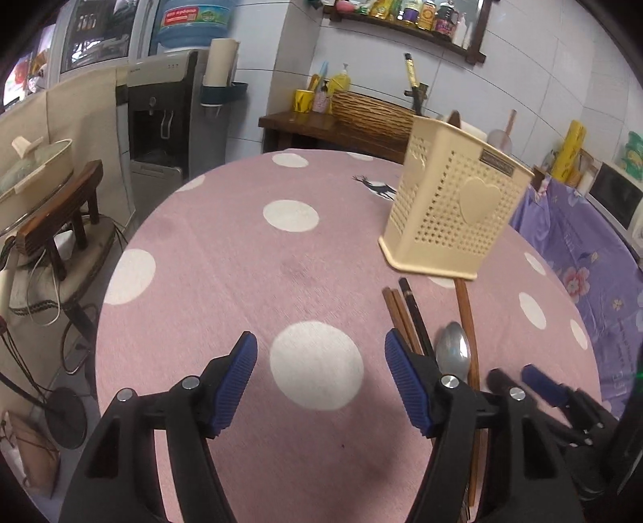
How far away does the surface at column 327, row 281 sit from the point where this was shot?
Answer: About 22.7 cm
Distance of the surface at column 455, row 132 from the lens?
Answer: About 15.8 cm
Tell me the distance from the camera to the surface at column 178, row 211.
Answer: About 25.8 cm
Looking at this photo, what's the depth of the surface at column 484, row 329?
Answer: About 22.1 cm
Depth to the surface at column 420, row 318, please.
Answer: About 21.1 cm
